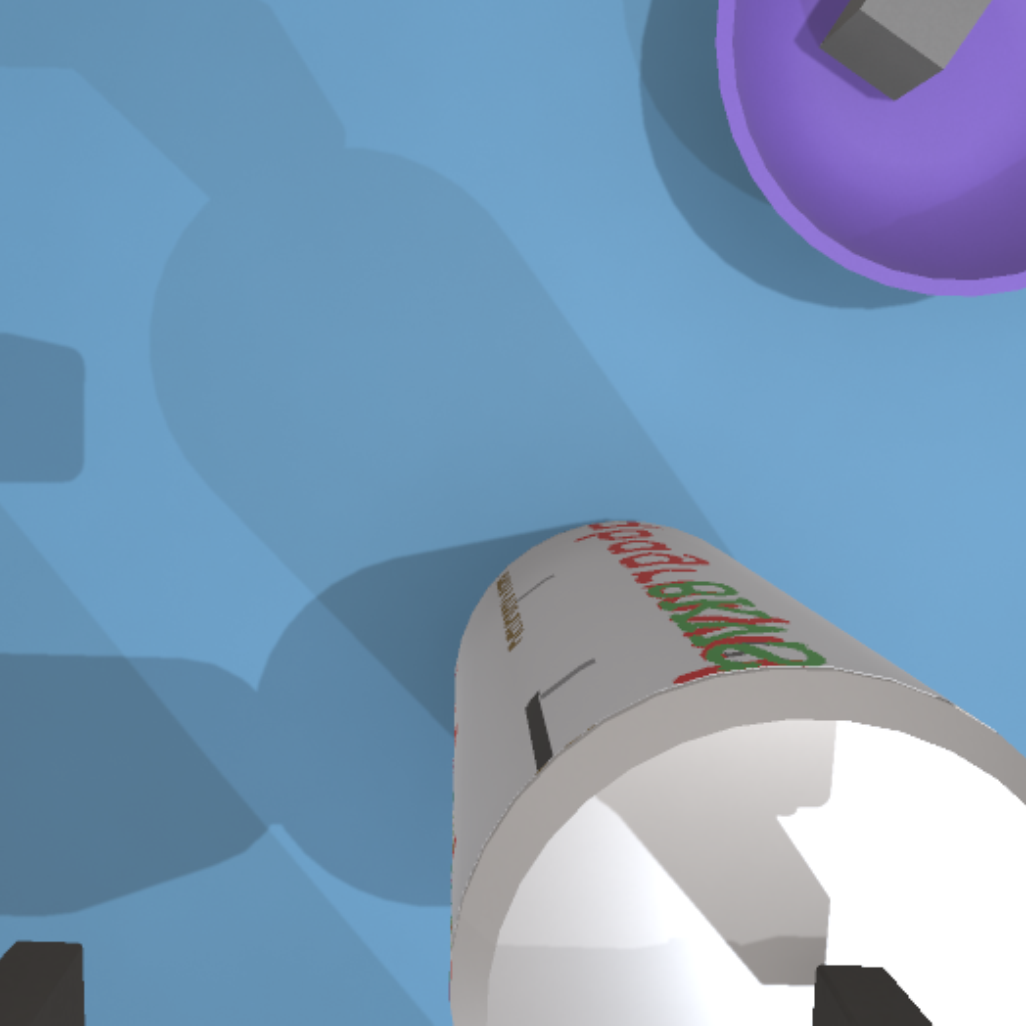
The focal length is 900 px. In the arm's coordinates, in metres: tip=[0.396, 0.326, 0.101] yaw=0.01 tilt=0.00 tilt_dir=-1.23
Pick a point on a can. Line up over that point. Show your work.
Can: pixel (739, 811)
Going straight down, the gripper lands at: (454, 655)
Offset right in the image: about 0.030 m
Offset up in the image: about 0.019 m, ignoring height (the point only appears below the landing spot because of the viewpoint)
Image right, in the arm's axes = (cos(yaw), sin(yaw)) = (cos(0.01), sin(0.01)) = (1.000, 0.010)
Image up, in the arm's axes = (-sin(yaw), cos(yaw)) = (-0.010, 1.000)
Move = offset right * image right + offset up * image up = 0.030 * (1.000, 0.010) + 0.019 * (-0.010, 1.000) = (0.030, 0.019) m
New position = tip + move = (0.396, 0.326) + (0.030, 0.019) = (0.426, 0.345) m
Distance to move = sqrt(0.030^2 + 0.019^2) = 0.036 m
Lined up to begin with (within 0.02 m)? 0.036 >= 0.02, so no
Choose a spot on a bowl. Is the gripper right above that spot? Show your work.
Bowl: pixel (956, 145)
Going straight down, the gripper lands at: (454, 655)
Offset right in the image: about 0.101 m
Offset up in the image: about 0.113 m
Image right, in the arm's axes = (cos(yaw), sin(yaw)) = (cos(0.01), sin(0.01)) = (1.000, 0.010)
Image up, in the arm's axes = (-sin(yaw), cos(yaw)) = (-0.010, 1.000)
Move = offset right * image right + offset up * image up = 0.101 * (1.000, 0.010) + 0.113 * (-0.010, 1.000) = (0.100, 0.114) m
New position = tip + move = (0.396, 0.326) + (0.100, 0.114) = (0.496, 0.440) m
Distance to move = sqrt(0.100^2 + 0.114^2) = 0.152 m
Lined up (within 0.02 m)? 0.152 >= 0.02, so no
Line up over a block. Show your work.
Block: pixel (909, 24)
Going straight down, the gripper lands at: (454, 655)
Offset right in the image: about 0.080 m
Offset up in the image: about 0.129 m
Image right, in the arm's axes = (cos(yaw), sin(yaw)) = (cos(0.01), sin(0.01)) = (1.000, 0.010)
Image up, in the arm's axes = (-sin(yaw), cos(yaw)) = (-0.010, 1.000)
Move = offset right * image right + offset up * image up = 0.080 * (1.000, 0.010) + 0.129 * (-0.010, 1.000) = (0.079, 0.130) m
New position = tip + move = (0.396, 0.326) + (0.079, 0.130) = (0.475, 0.456) m
Distance to move = sqrt(0.079^2 + 0.130^2) = 0.152 m
Lined up to begin with (within 0.02 m)? 0.152 >= 0.02, so no
